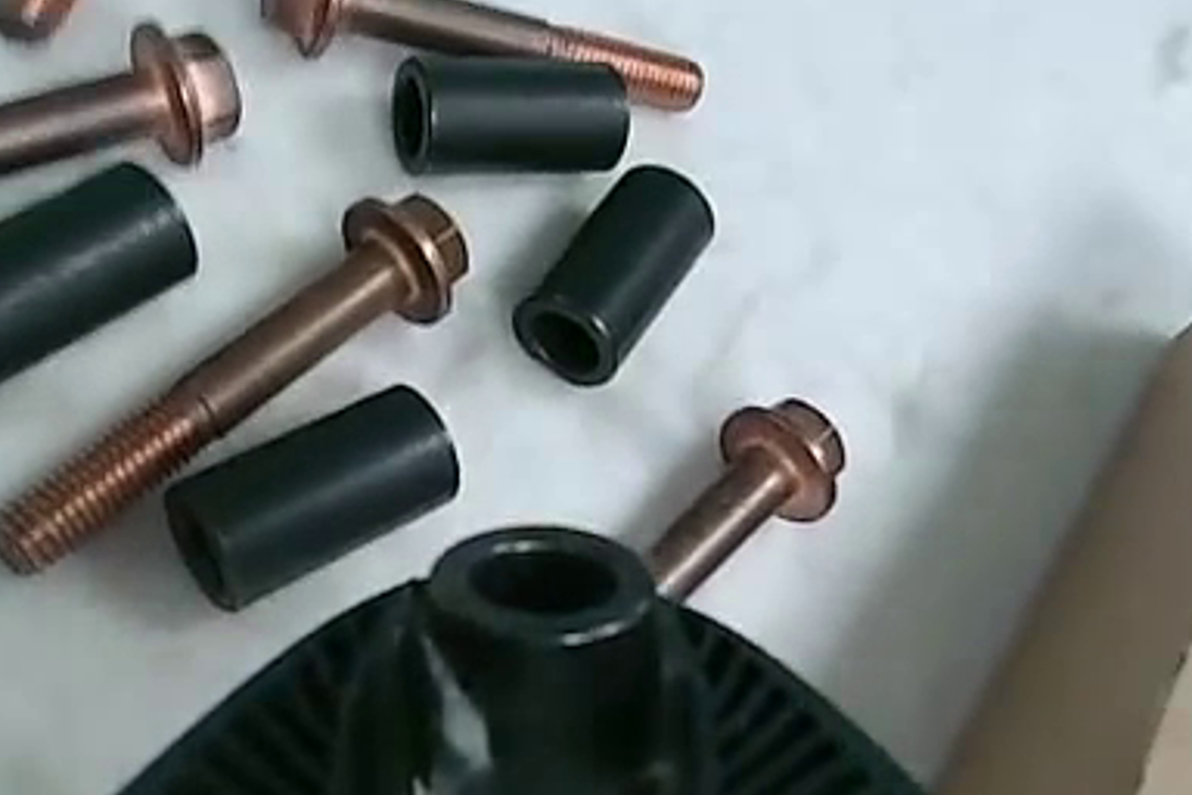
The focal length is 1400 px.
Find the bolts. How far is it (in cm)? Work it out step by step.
Position in the image: (237, 380)
Edges: (28, 573), (447, 218)
Span in the image = √((447 - 28)² + (573 - 218)²) = 549 px
Physical span ≈ 7.5 cm
Distance from the camera = focal length · physical span / span in the image = 1400 · 7.5 / 549 = 19.1 cm
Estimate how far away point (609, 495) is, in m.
0.22
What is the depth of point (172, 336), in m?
0.20
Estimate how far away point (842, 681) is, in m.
0.22
